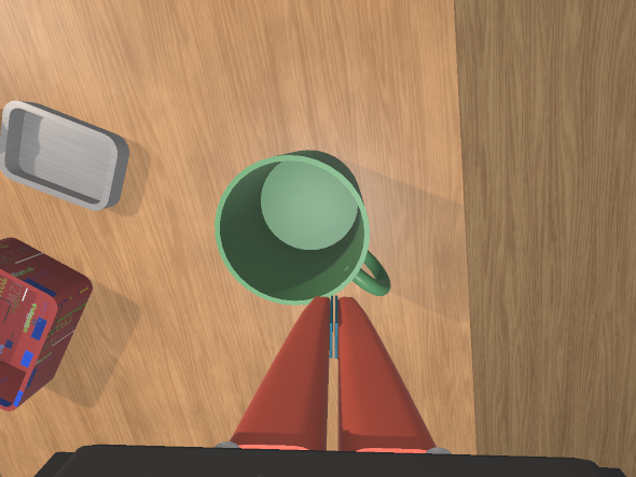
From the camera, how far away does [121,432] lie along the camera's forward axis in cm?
37.6

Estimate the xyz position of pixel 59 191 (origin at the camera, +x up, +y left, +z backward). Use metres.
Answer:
(0.041, 0.217, -0.285)

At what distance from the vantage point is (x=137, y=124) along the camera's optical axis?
0.28 meters

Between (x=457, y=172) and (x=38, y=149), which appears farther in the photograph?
(x=38, y=149)

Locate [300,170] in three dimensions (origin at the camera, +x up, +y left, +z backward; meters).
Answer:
(0.057, 0.014, -0.273)

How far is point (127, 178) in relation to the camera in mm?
291

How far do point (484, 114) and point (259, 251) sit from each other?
2.705ft

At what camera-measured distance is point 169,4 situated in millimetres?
249

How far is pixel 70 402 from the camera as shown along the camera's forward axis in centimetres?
36.9

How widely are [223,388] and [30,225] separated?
239mm

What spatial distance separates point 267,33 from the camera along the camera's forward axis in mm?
249

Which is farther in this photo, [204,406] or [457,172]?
[204,406]

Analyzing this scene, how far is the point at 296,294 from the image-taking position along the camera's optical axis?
8.23 inches

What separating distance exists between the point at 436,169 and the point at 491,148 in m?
0.71

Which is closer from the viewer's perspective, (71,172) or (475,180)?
(71,172)

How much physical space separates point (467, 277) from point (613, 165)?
0.88 metres

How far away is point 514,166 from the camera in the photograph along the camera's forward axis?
33.91 inches
